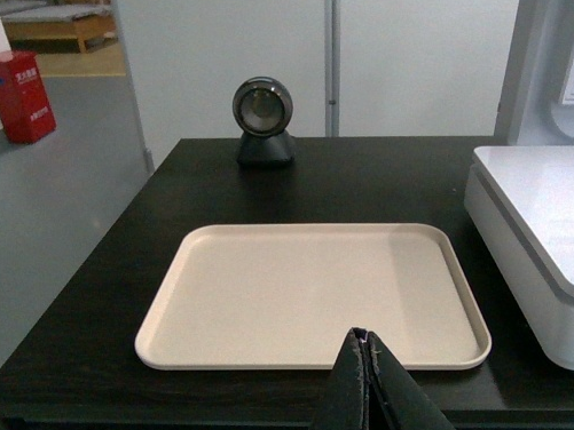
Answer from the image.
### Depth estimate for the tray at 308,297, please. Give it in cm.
roughly 45.2 cm

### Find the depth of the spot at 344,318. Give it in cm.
roughly 42.0 cm

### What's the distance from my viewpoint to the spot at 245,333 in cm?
roughly 41.4 cm

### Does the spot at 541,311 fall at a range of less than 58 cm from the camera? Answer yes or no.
yes

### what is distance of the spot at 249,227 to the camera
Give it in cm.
roughly 56.1 cm

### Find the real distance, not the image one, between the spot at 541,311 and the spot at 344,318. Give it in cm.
roughly 16.6 cm

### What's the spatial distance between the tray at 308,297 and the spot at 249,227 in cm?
roughly 14.5 cm

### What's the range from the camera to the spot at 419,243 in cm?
roughly 51.9 cm

